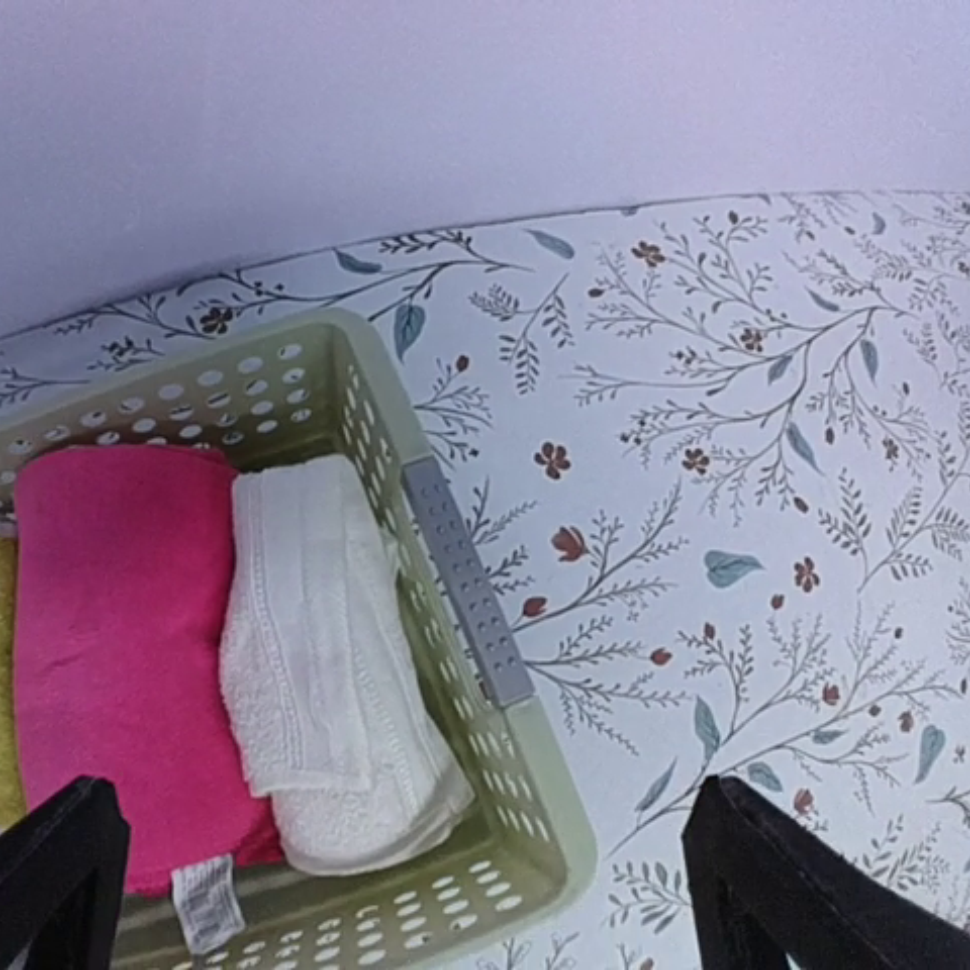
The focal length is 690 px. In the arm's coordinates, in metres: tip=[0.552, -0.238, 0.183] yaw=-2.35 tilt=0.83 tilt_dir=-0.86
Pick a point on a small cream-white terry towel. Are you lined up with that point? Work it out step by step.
Small cream-white terry towel: pixel (362, 779)
Spot straight below the gripper: (378, 779)
Offset right in the picture: about -0.005 m
Offset up in the picture: about 0.001 m
Picture right, in the arm's axes = (cos(yaw), sin(yaw)) = (cos(-2.35), sin(-2.35)) = (-0.703, -0.711)
Picture up, in the arm's axes = (-sin(yaw), cos(yaw)) = (0.711, -0.703)
Move = offset right * picture right + offset up * picture up = -0.005 * (-0.703, -0.711) + 0.001 * (0.711, -0.703) = (0.004, 0.003) m
Target = tip + move = (0.552, -0.238) + (0.004, 0.003) = (0.556, -0.235) m
Distance to move = sqrt(0.004^2 + 0.003^2) = 0.005 m
Lined up (within 0.02 m)? 0.005 < 0.02, so yes
